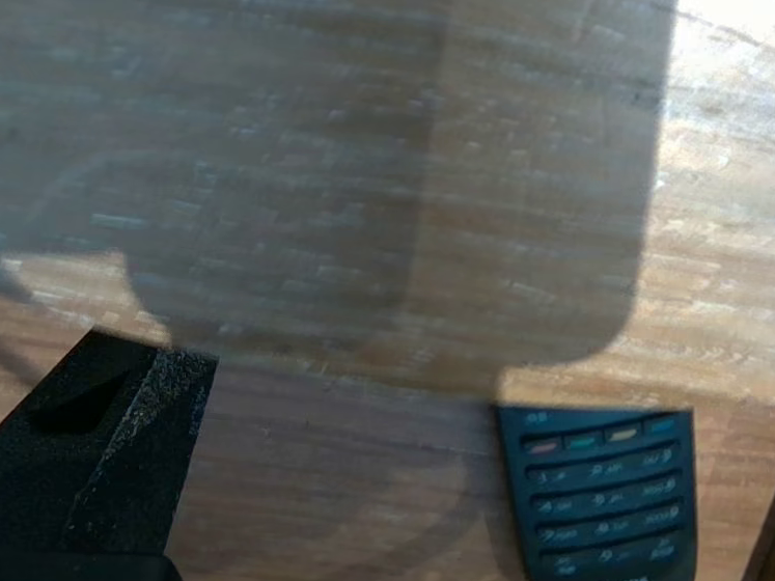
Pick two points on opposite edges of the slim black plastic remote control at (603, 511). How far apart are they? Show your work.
Actual size ≈ 4.7 cm
Opposite edges: (513, 514), (695, 509)
Apparent size = √((695 − 513)² + (514 − 509)²) = 182 px
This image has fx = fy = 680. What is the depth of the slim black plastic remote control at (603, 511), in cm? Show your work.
Distance = focal length × actual size / apparent size = 680 × 4.7 / 182 = 17.6 cm
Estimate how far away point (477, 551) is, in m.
0.20
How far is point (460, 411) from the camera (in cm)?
18.4
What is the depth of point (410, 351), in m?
0.07
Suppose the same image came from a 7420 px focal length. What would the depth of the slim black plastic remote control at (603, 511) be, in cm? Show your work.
Distance = focal length × actual size / apparent size = 7420 × 4.7 / 182 = 191.6 cm
